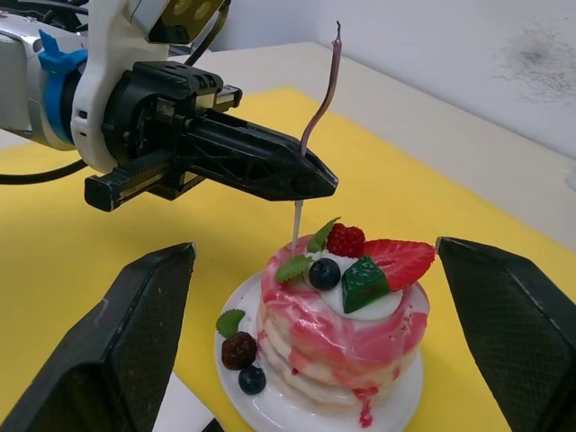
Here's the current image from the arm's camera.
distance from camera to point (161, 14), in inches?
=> 5.5 inches
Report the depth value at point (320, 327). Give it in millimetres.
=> 152 millimetres
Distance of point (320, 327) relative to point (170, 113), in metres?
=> 0.115 metres
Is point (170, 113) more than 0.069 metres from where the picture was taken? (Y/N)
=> Y
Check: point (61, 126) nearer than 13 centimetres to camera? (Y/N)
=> N
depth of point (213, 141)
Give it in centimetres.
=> 15.5 centimetres
